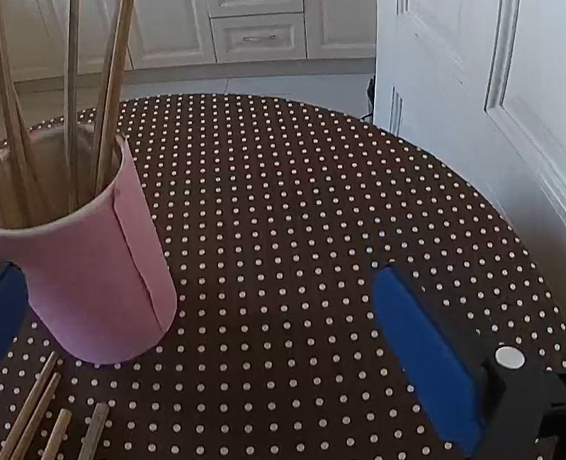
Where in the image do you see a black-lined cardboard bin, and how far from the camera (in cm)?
no black-lined cardboard bin in view

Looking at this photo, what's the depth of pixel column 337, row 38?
approx. 165.1 cm

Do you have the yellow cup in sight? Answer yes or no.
no

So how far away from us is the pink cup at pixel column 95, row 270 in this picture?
approx. 16.9 cm

